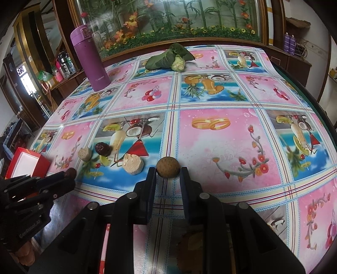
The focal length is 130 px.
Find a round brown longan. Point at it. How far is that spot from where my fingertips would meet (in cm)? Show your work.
Where the fingertips would meet: pixel (167, 174), depth ≈ 12.9 cm
Round brown longan: pixel (168, 168), depth ≈ 11.7 cm
Ahead = object depth − fingertip depth = 11.7 − 12.9 = -1.2 cm
Right of the fingertips ≈ 0.0 cm
Down from the fingertips ≈ -1.0 cm
Total distance = √(ahead² + right² + down²) = √((-1.2)² + 0.0² + (-1.0)²) = 1.6 cm
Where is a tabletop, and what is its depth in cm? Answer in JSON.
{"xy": [211, 137], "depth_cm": 15.7}
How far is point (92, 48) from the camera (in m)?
0.255
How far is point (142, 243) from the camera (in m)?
0.091
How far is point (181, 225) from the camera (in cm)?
9.9
